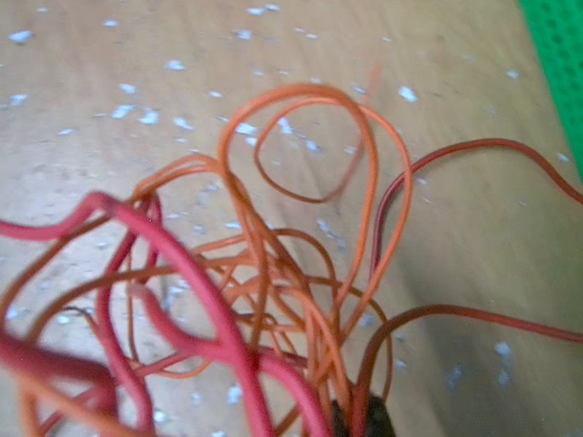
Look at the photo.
how far past the spot at pixel 380,408 is the spot at pixel 317,225, depth-wise
Use cm. Roughly is fine. -> 9 centimetres
Checking: how far is the spot at pixel 39,348 from my camera right now? Use cm. Roughly is fine. -> 7 centimetres
Which has the larger distance to the camera, the spot at pixel 14,16 or the spot at pixel 464,295? -> the spot at pixel 14,16
I'd like the distance from the camera to the spot at pixel 3,392. Use cm. Roughly is fine. -> 18 centimetres
Distance from the spot at pixel 14,16 to the spot at pixel 464,295? Use cm. Roughly is fine. -> 24 centimetres
What depth does the camera see the spot at pixel 202,146 at? Use cm. Roughly is fine. -> 19 centimetres
